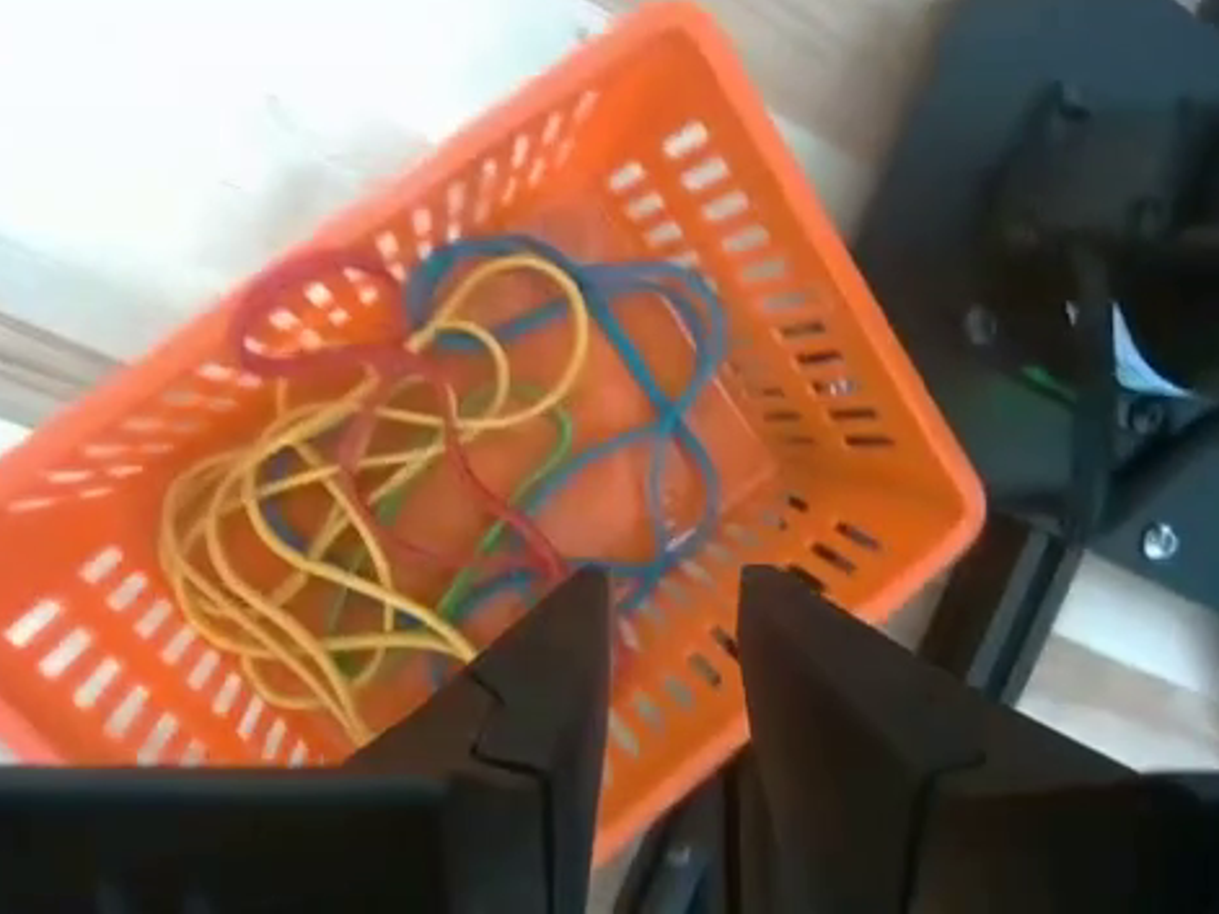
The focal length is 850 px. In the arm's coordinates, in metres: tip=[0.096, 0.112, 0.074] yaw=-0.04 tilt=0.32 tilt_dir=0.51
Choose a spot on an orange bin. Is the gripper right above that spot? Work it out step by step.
Orange bin: pixel (14, 594)
Spot straight below the gripper: (540, 461)
Gap right in the picture ≈ -0.095 m
Gap up in the picture ≈ -0.010 m
Picture right, in the arm's axes = (cos(yaw), sin(yaw)) = (cos(-0.04), sin(-0.04)) = (0.999, -0.040)
Picture up, in the arm's axes = (-sin(yaw), cos(yaw)) = (0.040, 0.999)
Move = gap right · picture right + gap up · picture up = -0.095 · (0.999, -0.040) + (-0.010) · (0.040, 0.999) = (-0.095, -0.006) m
New position = tip + move = (0.096, 0.112) + (-0.095, -0.006) = (0.001, 0.106) m
Distance to move = √((-0.095)² + (-0.006)²) = 0.095 m
Lined up (within 0.02 m)? 0.095 ≥ 0.02, so no
